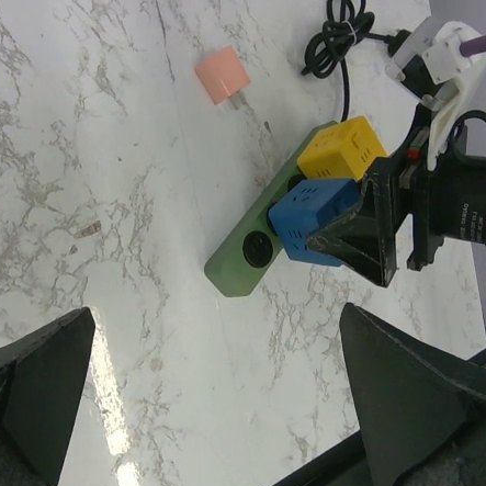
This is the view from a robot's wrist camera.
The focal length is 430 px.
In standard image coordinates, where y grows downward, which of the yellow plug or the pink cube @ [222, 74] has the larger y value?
the yellow plug

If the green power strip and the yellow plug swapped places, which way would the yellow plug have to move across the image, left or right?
left

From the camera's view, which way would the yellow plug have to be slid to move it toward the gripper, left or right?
left

